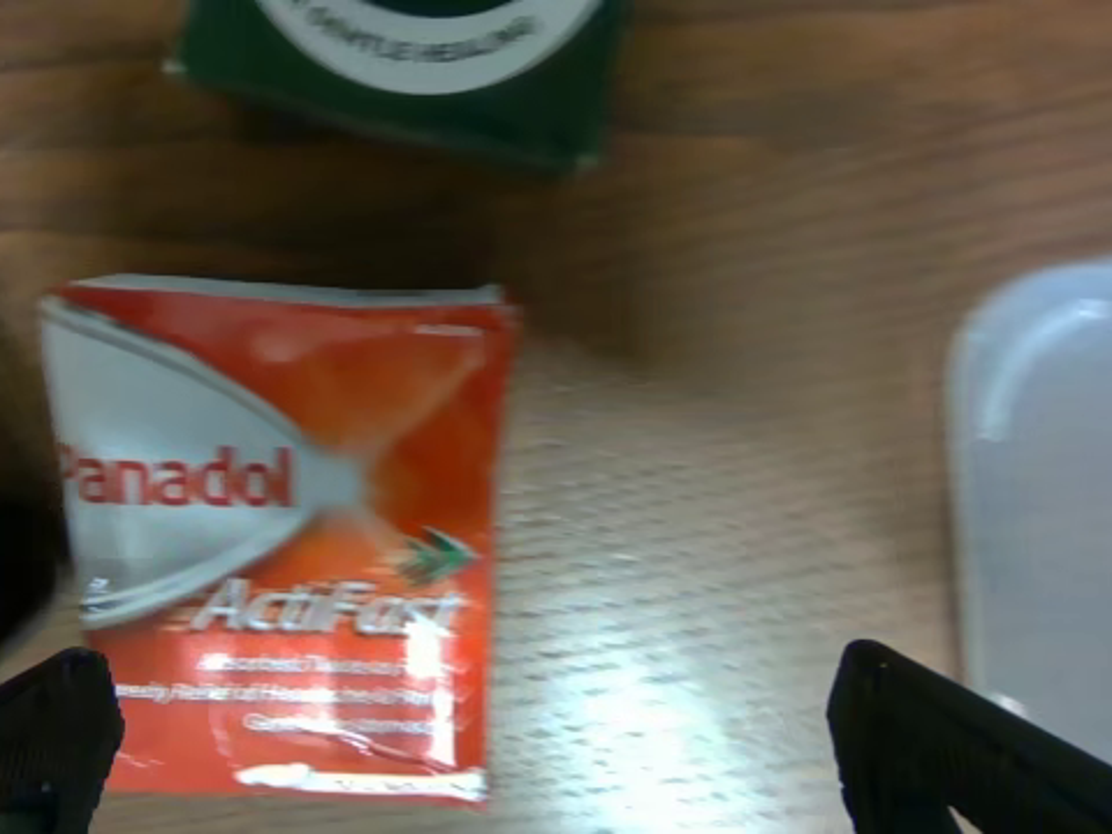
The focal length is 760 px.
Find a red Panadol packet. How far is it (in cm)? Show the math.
Position in the image: (276, 413)
Opposite edges: (71, 531), (492, 547)
Size in the image = √((492 - 71)² + (547 - 531)²) = 421 px
Actual size ≈ 6.2 cm
Depth = focal length × actual size / size in the image = 760 × 6.2 / 421 = 11.2 cm
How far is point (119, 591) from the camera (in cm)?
11.2
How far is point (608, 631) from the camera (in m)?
0.15
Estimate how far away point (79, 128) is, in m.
0.14
